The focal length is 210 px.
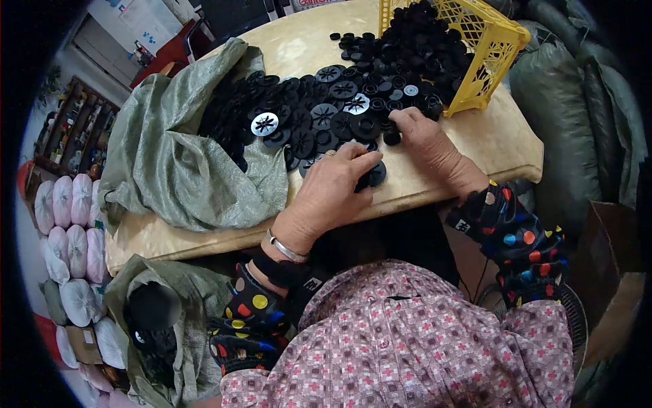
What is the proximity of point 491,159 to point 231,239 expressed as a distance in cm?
50.9

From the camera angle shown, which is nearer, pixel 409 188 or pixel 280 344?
pixel 280 344

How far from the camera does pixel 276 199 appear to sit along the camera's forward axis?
32.6 centimetres

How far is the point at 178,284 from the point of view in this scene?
0.931 ft

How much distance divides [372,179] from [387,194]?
33mm

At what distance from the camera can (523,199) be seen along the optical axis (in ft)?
2.276

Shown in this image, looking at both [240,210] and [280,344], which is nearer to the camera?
[280,344]

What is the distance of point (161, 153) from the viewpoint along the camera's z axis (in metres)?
0.387

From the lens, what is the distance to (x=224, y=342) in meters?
0.188

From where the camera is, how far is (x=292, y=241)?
227 millimetres

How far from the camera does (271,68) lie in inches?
16.96

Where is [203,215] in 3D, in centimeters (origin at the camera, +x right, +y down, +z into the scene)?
(-23.6, 0.9, 31.9)

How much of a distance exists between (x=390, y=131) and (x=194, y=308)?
466 millimetres

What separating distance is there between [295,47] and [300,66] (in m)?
0.102

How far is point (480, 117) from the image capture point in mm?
320

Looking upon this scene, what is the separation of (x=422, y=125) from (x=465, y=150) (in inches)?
4.96

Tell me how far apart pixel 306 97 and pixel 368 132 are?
139mm

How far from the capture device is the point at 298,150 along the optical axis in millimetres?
337

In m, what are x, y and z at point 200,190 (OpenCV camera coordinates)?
(-0.271, -0.039, 0.353)

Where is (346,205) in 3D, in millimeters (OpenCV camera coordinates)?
(11, -5, 235)
